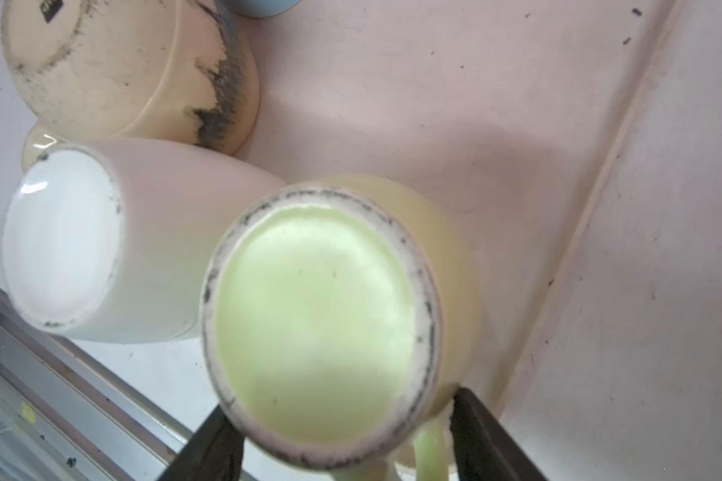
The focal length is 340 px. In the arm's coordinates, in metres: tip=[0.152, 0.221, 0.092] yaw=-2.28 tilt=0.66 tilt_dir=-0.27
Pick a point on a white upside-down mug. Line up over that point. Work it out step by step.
White upside-down mug: at (86, 236)
Spot straight below the gripper: (337, 408)
Error right in the picture ≈ -0.066 m
Error up in the picture ≈ 0.045 m
Picture right, in the arm's axes = (cos(yaw), sin(yaw)) = (cos(-2.28), sin(-2.28)) = (-0.651, -0.759)
Picture up, in the arm's axes = (-sin(yaw), cos(yaw)) = (0.759, -0.651)
Move = error right × picture right + error up × picture up = -0.066 × (-0.651, -0.759) + 0.045 × (0.759, -0.651) = (0.077, 0.021) m
Target = tip + move = (0.152, 0.221) + (0.077, 0.021) = (0.229, 0.242) m
Distance to move = √(0.077² + 0.021²) = 0.080 m
Lined up to begin with (within 0.02 m)? 0.080 ≥ 0.02, so no
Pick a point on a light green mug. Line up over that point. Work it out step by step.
Light green mug: at (316, 322)
Spot straight below the gripper: (337, 408)
Error right in the picture ≈ 0.004 m
Error up in the picture ≈ 0.026 m
Picture right, in the arm's axes = (cos(yaw), sin(yaw)) = (cos(-2.28), sin(-2.28)) = (-0.651, -0.759)
Picture up, in the arm's axes = (-sin(yaw), cos(yaw)) = (0.759, -0.651)
Move = error right × picture right + error up × picture up = 0.004 × (-0.651, -0.759) + 0.026 × (0.759, -0.651) = (0.017, -0.020) m
Target = tip + move = (0.152, 0.221) + (0.017, -0.020) = (0.169, 0.201) m
Distance to move = √(0.017² + (-0.020)²) = 0.026 m
Lined up to begin with (within 0.02 m)? 0.026 ≥ 0.02, so no
